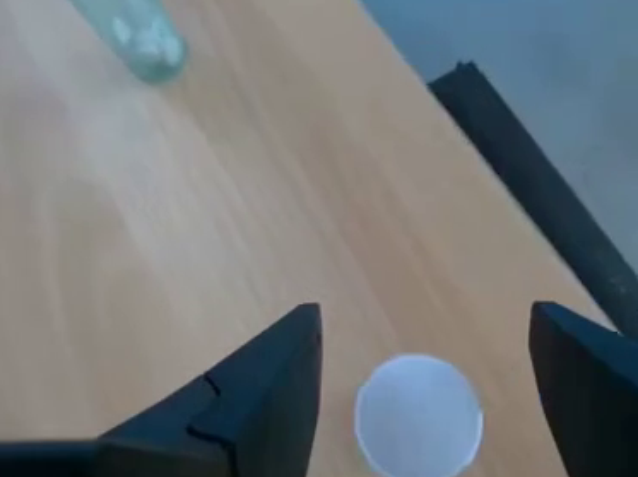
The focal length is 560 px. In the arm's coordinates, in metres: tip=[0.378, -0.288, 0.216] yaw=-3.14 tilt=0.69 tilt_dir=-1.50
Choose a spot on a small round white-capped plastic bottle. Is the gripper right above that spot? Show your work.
Small round white-capped plastic bottle: at (416, 418)
Spot straight below the gripper: (427, 361)
Error right in the picture ≈ -0.004 m
Error up in the picture ≈ -0.017 m
Picture right, in the arm's axes = (cos(yaw), sin(yaw)) = (cos(-3.14), sin(-3.14)) = (-1.000, -0.002)
Picture up, in the arm's axes = (-sin(yaw), cos(yaw)) = (0.002, -1.000)
Move = error right * picture right + error up * picture up = -0.004 * (-1.000, -0.002) + (-0.017) * (0.002, -1.000) = (0.004, 0.017) m
Goal = tip + move = (0.378, -0.288) + (0.004, 0.017) = (0.382, -0.271) m
Length of the move = sqrt(0.004^2 + 0.017^2) = 0.017 m
Lined up (within 0.02 m)? 0.017 < 0.02, so yes
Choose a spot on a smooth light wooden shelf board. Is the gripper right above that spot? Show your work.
Smooth light wooden shelf board: at (29, 247)
Spot straight below the gripper: (427, 361)
Error right in the picture ≈ -0.137 m
Error up in the picture ≈ 0.038 m
Picture right, in the arm's axes = (cos(yaw), sin(yaw)) = (cos(-3.14), sin(-3.14)) = (-1.000, -0.002)
Picture up, in the arm's axes = (-sin(yaw), cos(yaw)) = (0.002, -1.000)
Move = error right * picture right + error up * picture up = -0.137 * (-1.000, -0.002) + 0.038 * (0.002, -1.000) = (0.137, -0.038) m
Goal = tip + move = (0.378, -0.288) + (0.137, -0.038) = (0.515, -0.326) m
Length of the move = sqrt(0.137^2 + (-0.038)^2) = 0.142 m
Lined up (within 0.02 m)? 0.142 >= 0.02, so no
